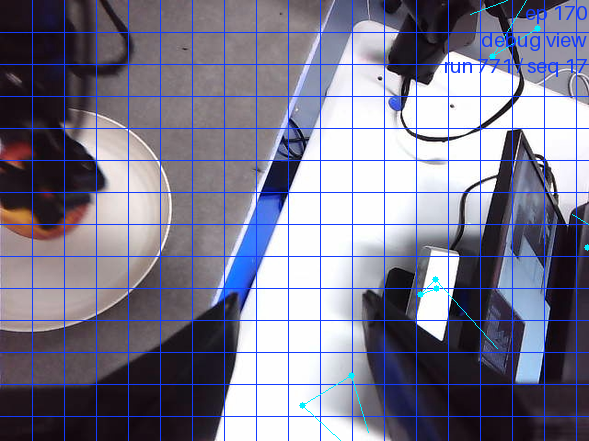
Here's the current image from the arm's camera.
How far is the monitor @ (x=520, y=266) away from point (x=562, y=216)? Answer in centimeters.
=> 14.0
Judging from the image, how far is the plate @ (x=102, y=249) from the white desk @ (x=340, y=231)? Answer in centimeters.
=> 22.3
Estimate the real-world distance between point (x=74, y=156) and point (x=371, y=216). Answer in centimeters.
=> 27.5
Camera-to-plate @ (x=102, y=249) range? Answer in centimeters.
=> 37.1
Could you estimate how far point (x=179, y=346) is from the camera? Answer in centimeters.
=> 9.3
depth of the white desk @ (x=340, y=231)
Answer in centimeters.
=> 42.5
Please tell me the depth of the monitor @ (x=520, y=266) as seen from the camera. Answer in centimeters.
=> 33.5
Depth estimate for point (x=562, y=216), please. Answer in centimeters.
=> 43.1
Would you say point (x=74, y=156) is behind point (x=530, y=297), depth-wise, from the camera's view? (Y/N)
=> N.
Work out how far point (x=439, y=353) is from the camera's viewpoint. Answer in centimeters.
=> 9.0
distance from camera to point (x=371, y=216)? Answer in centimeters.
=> 43.5
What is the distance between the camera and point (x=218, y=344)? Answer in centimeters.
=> 10.5
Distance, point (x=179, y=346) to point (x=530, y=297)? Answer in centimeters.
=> 33.8
